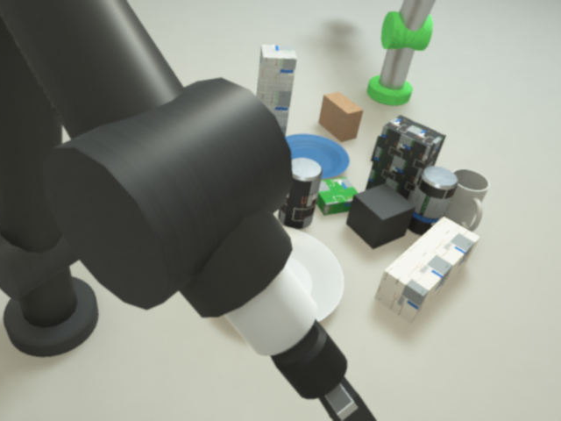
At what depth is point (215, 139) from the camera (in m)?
0.261

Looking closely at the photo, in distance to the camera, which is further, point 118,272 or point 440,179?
point 440,179

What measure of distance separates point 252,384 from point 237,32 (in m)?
1.254

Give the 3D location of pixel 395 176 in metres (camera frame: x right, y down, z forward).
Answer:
(0.220, -0.065, 0.988)

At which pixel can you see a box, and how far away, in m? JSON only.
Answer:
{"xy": [340, 117], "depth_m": 1.175}

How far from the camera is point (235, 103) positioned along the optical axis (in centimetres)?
28.2

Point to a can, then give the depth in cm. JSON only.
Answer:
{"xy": [431, 198], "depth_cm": 91.8}

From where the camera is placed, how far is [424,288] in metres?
0.783

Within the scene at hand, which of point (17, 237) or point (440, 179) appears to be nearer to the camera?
point (17, 237)

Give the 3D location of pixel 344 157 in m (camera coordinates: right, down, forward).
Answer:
(0.139, -0.117, 1.125)

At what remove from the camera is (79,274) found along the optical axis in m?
0.805

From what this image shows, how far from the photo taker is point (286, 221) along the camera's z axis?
3.086ft

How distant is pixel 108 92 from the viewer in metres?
0.267

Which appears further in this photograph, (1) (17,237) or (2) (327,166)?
(2) (327,166)

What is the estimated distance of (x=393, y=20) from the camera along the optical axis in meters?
1.250

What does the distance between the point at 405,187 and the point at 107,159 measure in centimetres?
82.1

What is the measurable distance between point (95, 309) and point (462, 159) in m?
0.882

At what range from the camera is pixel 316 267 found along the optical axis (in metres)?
0.871

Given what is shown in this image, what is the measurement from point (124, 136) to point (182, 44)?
1383 millimetres
